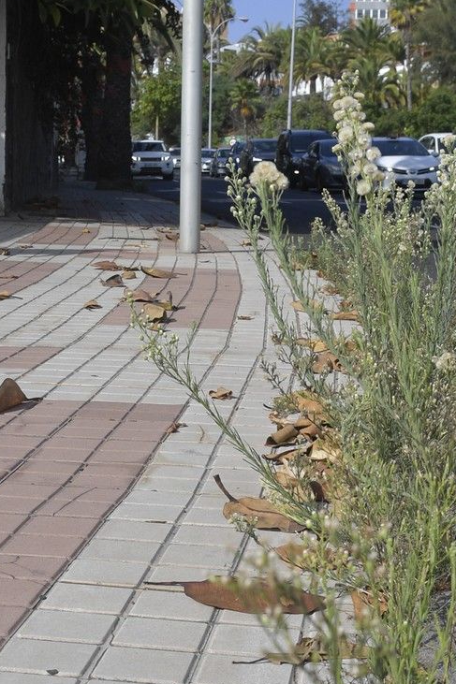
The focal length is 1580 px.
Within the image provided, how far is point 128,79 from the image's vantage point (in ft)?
81.5

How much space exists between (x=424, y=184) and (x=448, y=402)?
25254 millimetres

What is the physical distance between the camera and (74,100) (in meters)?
21.6

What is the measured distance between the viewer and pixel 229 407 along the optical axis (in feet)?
20.6

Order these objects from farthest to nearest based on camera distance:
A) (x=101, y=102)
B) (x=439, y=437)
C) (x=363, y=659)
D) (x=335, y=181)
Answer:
(x=335, y=181) > (x=101, y=102) > (x=439, y=437) > (x=363, y=659)

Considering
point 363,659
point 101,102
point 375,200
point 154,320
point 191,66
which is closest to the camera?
point 363,659

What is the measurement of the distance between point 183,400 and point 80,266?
5882mm

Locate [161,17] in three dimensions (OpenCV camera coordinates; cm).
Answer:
(-71, -345, 1722)

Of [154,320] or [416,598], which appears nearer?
[416,598]

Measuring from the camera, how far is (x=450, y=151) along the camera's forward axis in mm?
4824

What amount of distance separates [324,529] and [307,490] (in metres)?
0.84

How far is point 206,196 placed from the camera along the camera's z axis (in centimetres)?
3453

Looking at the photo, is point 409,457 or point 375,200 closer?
point 409,457

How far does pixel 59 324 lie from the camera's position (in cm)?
889

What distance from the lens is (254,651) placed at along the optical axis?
3396 mm

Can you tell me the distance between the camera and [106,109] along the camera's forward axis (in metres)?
27.9

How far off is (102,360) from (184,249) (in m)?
6.18

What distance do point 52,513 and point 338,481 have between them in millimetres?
1181

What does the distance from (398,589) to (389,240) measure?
211cm

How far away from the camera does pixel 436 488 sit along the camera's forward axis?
3.03m

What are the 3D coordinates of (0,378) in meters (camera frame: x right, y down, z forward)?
(-1.00, 0.16, 6.96)

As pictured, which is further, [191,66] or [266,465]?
[191,66]

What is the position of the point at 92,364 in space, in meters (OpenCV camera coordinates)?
(-0.64, 0.11, 7.44)
